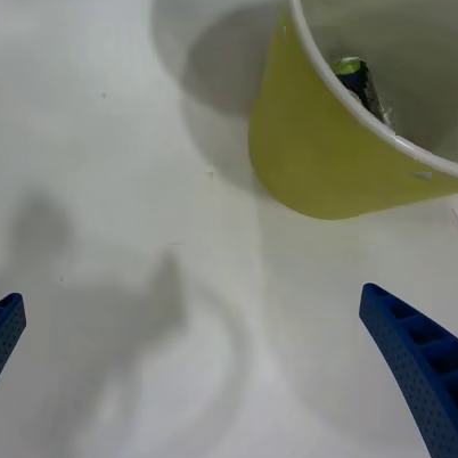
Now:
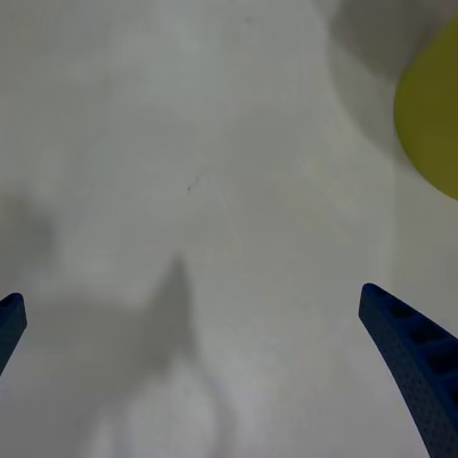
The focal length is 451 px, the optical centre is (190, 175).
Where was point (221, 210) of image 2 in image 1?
[104, 280]
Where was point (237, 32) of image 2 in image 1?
[94, 109]
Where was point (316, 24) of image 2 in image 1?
[166, 81]
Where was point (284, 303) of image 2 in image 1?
[171, 349]
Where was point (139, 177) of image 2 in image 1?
[26, 270]
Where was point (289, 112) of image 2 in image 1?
[152, 173]
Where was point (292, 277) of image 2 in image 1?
[175, 324]
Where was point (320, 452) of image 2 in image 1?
out of view
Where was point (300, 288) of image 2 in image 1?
[184, 332]
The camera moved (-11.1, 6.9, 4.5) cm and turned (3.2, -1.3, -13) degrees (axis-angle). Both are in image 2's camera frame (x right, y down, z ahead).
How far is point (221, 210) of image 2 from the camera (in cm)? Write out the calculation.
Match in image 1: (104, 280)
Lens distortion: small
With the camera's turn undone = (104, 280) rotated by (-3.2, 1.3, 13) degrees = (89, 285)
Shift in x = 89 - 221 = -132 px
Pixels from centre = 89 - 190 = -101 px
Depth = (focal length × move right - pixels from centre × move ahead) / shift = (451 × (-11.1) - (-101) × 4.5) / (-132) = (-5006.1 - (-454.5)) / (-132) = -4551.6 / (-132) = 34.5 cm
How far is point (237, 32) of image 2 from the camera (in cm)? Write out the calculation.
Match in image 1: (94, 109)
Lens distortion: small
With the camera's turn undone = (94, 109) rotated by (-3.2, 1.3, 13) degrees = (120, 116)
Shift in x = 120 - 237 = -117 px
Pixels from centre = 120 - 190 = -70 px
Depth = (focal length × move right - pixels from centre × move ahead) / shift = (451 × (-11.1) - (-70) × 4.5) / (-117) = (-5006.1 - (-315)) / (-117) = -4691.1 / (-117) = 40.1 cm
